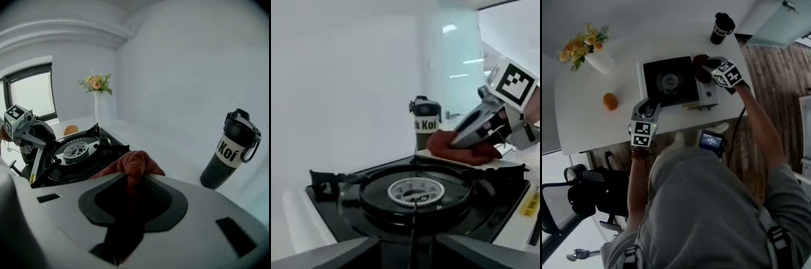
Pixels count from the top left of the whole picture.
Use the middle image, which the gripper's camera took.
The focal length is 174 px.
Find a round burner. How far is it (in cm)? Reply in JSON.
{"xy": [416, 192], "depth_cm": 17.5}
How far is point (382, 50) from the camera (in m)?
1.041
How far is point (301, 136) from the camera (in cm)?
80.6
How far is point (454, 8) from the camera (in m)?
1.436
